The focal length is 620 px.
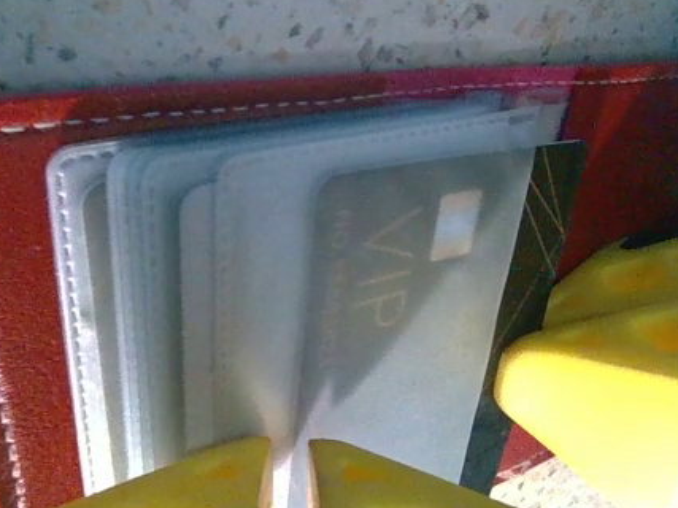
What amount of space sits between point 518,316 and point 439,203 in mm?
37

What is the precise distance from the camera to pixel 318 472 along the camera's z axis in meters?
0.079

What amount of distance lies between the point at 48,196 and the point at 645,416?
0.095 meters

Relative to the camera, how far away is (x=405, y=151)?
85 mm

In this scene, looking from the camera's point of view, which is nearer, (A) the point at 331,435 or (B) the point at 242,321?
(B) the point at 242,321

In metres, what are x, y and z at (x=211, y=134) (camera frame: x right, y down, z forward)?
(-0.015, -0.014, 0.072)

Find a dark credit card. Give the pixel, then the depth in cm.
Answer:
[551, 205], 11.2 cm

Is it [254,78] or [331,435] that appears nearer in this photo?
[254,78]

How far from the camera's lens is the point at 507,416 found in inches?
5.28

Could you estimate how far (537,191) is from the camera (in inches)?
4.23

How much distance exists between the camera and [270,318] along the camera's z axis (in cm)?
8.3

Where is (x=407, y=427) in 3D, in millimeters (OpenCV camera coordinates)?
(12, 32, 115)

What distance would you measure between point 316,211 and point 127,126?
0.084 ft

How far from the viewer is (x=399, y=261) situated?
0.094 meters

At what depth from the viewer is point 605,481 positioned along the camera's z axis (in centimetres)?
11.2

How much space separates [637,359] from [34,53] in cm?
9.9

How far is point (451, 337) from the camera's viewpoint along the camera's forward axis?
111 mm

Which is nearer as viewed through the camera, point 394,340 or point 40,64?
point 40,64
